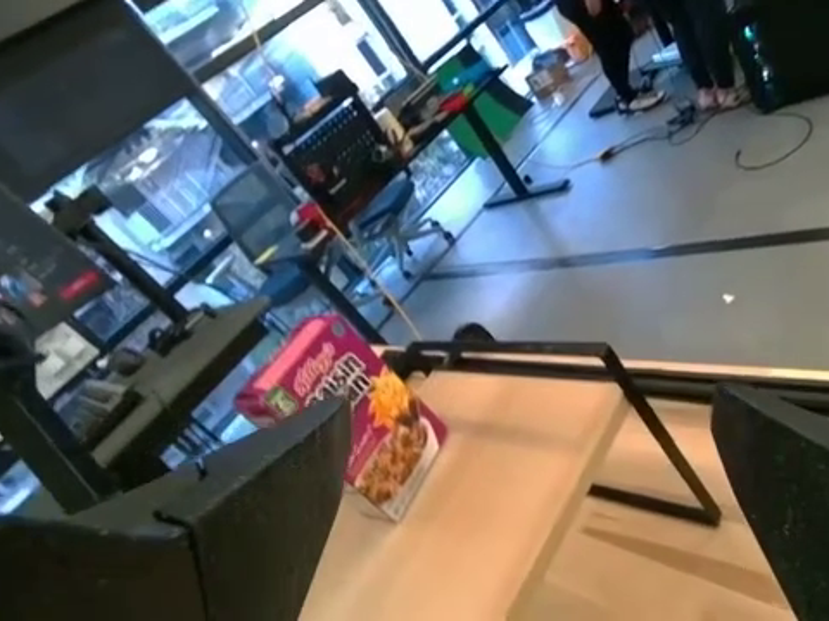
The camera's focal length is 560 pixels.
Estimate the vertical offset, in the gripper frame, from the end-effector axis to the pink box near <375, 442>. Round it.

You'd move 15 centimeters down.

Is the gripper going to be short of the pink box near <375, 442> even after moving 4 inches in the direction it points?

yep

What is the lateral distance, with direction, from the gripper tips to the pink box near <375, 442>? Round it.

Best guess: 8 centimeters to the left.

